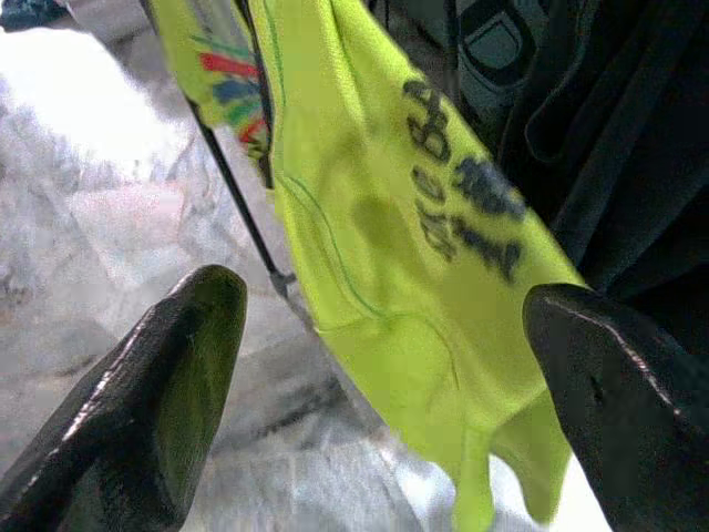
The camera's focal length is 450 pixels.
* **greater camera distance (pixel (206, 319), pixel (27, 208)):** pixel (27, 208)
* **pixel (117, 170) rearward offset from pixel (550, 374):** 0.987 m
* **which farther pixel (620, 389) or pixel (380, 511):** pixel (380, 511)
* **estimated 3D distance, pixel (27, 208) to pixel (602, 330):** 1.284 m
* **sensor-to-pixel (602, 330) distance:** 0.072 m
